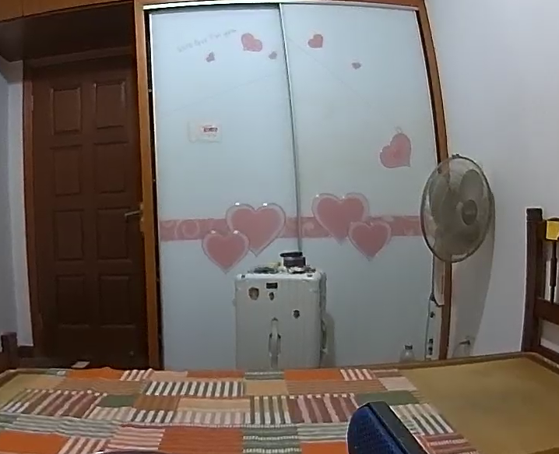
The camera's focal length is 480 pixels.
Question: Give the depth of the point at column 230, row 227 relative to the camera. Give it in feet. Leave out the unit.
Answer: 7.7

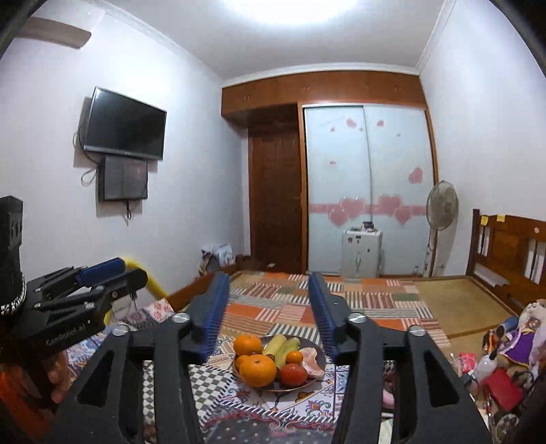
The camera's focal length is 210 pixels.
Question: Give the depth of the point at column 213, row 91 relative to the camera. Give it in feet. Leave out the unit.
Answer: 7.2

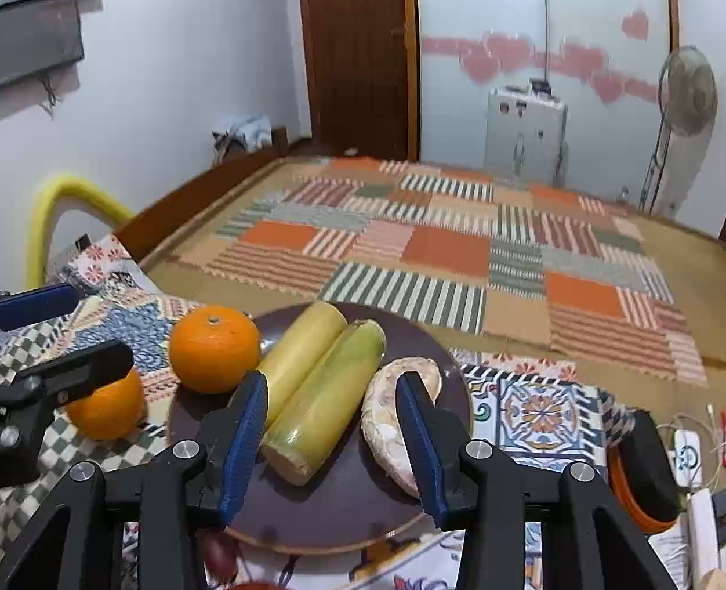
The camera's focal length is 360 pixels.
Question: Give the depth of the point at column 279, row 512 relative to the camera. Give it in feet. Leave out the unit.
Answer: 0.5

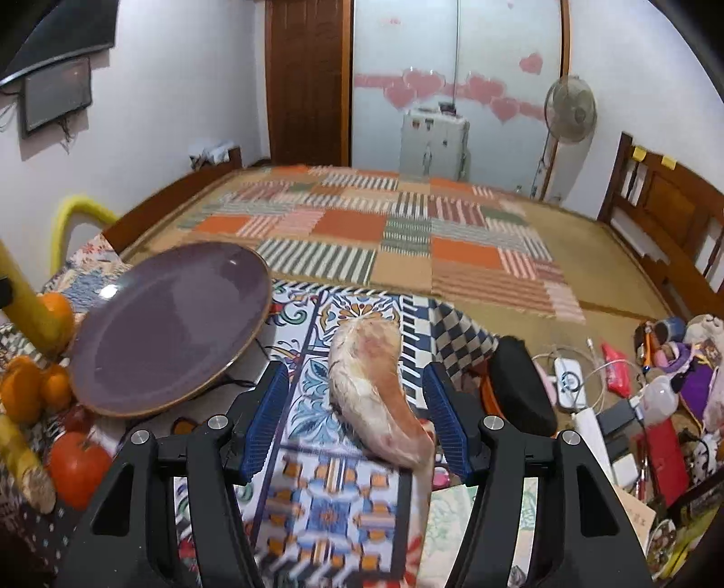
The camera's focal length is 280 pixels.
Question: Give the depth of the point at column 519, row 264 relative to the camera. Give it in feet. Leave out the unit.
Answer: 2.0

